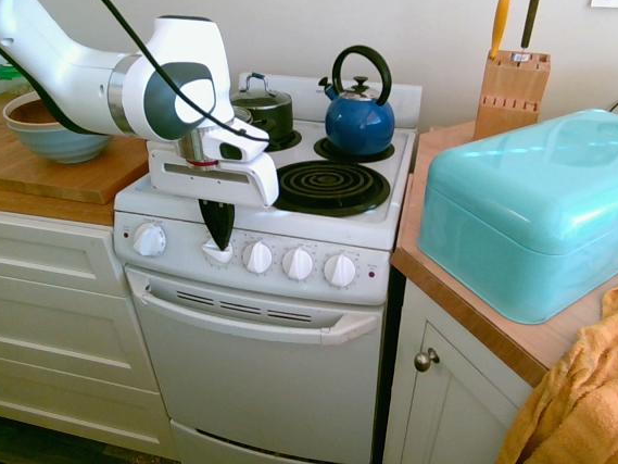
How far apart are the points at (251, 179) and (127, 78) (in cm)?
20.4
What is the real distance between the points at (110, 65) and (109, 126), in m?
0.07
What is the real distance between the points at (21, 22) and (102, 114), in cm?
10.6
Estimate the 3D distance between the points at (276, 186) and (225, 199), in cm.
7.9
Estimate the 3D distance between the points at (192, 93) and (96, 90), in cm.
9.8
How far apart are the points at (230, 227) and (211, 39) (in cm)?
28.9
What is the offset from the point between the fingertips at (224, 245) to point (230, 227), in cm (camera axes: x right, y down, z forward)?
1.4, -2.9, -1.4
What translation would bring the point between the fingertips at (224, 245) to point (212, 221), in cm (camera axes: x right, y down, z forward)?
-1.0, -4.0, -3.3
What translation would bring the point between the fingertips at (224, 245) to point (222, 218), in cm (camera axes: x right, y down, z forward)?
0.7, -4.4, -4.1
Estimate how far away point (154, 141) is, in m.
0.63
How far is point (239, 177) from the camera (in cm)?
59.9
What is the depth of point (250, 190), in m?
0.60
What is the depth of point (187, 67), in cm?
46.7
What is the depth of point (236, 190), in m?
0.61
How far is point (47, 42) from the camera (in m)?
0.44
